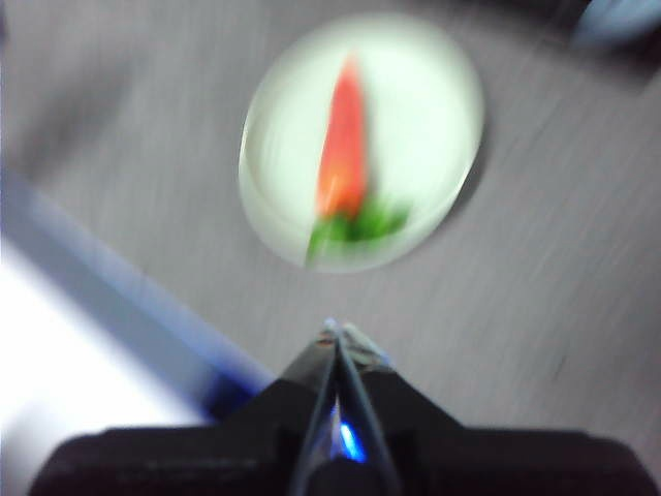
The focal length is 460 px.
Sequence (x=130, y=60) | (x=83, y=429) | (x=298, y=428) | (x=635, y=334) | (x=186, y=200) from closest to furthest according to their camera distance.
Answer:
(x=298, y=428) < (x=635, y=334) < (x=83, y=429) < (x=186, y=200) < (x=130, y=60)

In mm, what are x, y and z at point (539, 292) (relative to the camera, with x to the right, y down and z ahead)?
(151, 35, 351)

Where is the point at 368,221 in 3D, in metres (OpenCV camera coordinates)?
(0.025, -0.021, 0.390)

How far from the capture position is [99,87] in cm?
51.4

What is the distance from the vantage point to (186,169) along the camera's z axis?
17.95 inches

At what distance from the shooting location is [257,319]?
0.391 metres

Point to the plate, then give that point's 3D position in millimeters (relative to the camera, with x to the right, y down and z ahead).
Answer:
(429, 114), at (81, -119, 419)

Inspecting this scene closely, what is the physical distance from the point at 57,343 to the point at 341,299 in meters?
0.257

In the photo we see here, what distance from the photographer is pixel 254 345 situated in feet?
1.258

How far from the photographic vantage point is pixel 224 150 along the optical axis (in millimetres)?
454

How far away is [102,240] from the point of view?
1.465ft

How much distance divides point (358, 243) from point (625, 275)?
0.654 ft

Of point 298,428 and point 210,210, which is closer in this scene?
point 298,428

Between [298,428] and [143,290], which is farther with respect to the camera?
[143,290]

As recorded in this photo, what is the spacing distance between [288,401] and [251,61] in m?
0.461

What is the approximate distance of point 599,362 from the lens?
32.8 cm

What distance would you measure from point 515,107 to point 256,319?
287 millimetres

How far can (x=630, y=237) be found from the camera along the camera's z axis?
1.153ft
